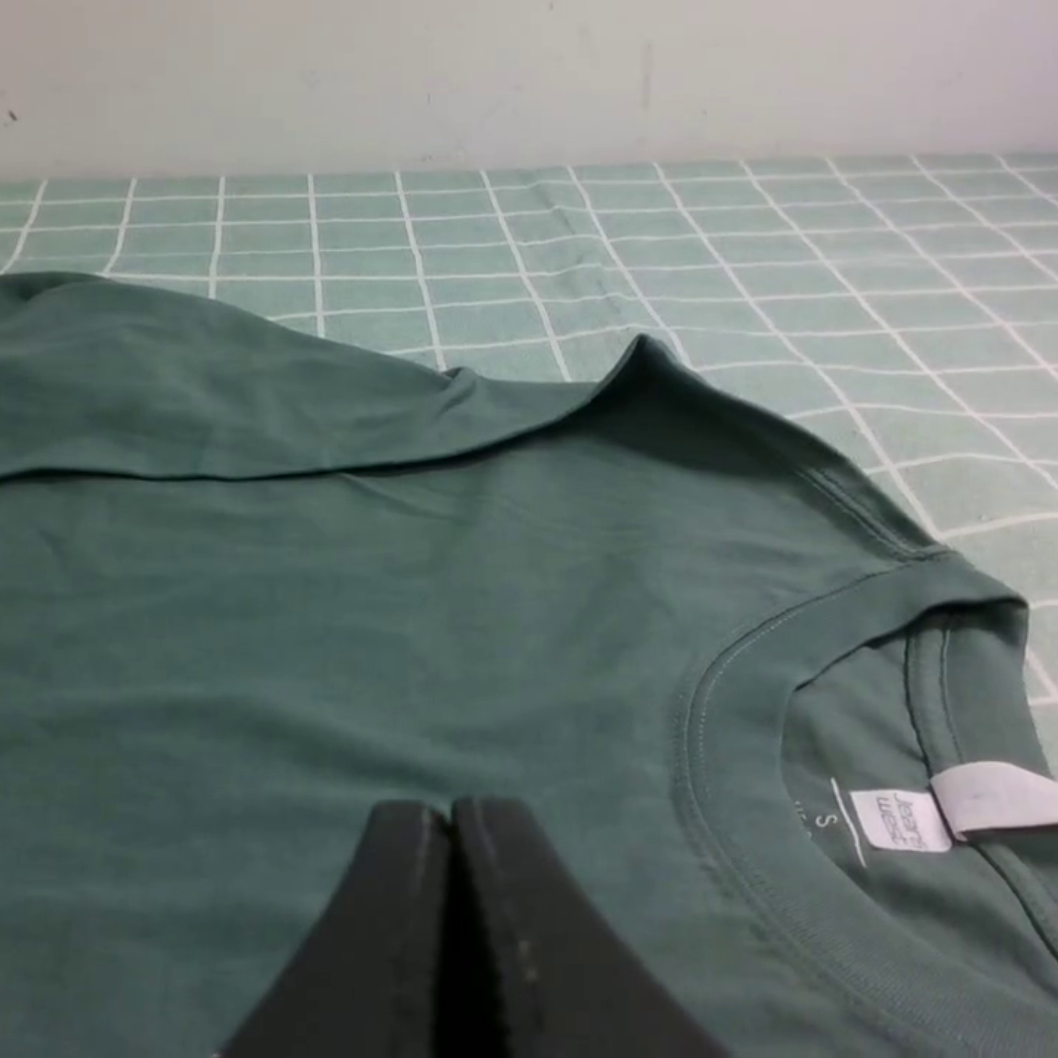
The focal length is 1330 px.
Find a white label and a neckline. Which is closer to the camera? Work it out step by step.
White label: at (897, 813), depth: about 31.9 cm
Neckline: at (942, 1008), depth: about 27.4 cm
Depths: 27.4 < 31.9
Closer to the camera: neckline
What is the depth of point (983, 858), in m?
0.307
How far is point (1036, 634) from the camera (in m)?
0.380
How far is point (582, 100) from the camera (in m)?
0.732
